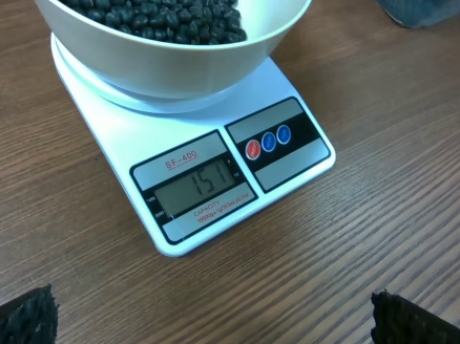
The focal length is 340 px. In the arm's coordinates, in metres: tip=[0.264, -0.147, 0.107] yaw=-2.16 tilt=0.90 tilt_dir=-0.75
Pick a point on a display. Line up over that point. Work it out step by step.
Display: at (194, 188)
Going straight down, the gripper lands at: (180, 327)
Offset right in the image ≈ 0.002 m
Offset up in the image ≈ 0.083 m
Image right, in the arm's axes = (cos(yaw), sin(yaw)) = (cos(-2.16), sin(-2.16)) = (-0.556, -0.831)
Image up, in the arm's axes = (-sin(yaw), cos(yaw)) = (0.831, -0.556)
Move = offset right * image right + offset up * image up = 0.002 * (-0.556, -0.831) + 0.083 * (0.831, -0.556) = (0.068, -0.048) m
Target = tip + move = (0.264, -0.147) + (0.068, -0.048) = (0.332, -0.195) m
Length of the move = sqrt(0.068^2 + (-0.048)^2) = 0.083 m
Lined up before the move (within 0.02 m)? 0.083 >= 0.02, so no
